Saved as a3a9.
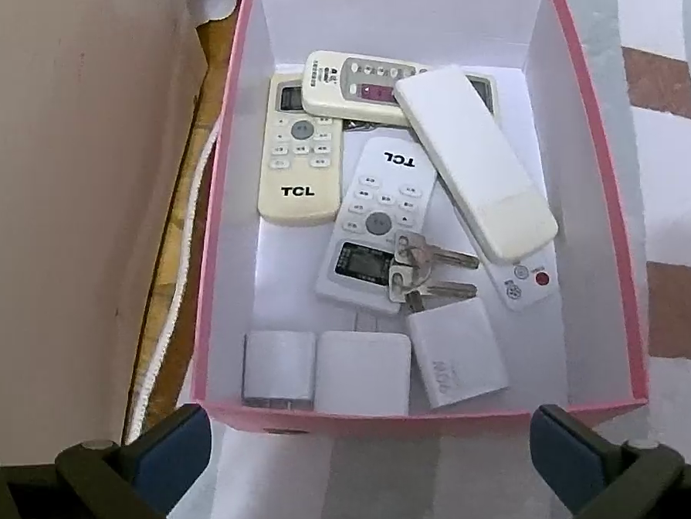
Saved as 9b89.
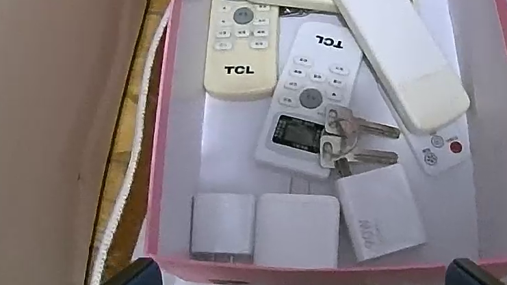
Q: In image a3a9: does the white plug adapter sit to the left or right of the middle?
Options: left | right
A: right
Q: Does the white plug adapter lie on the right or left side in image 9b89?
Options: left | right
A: right
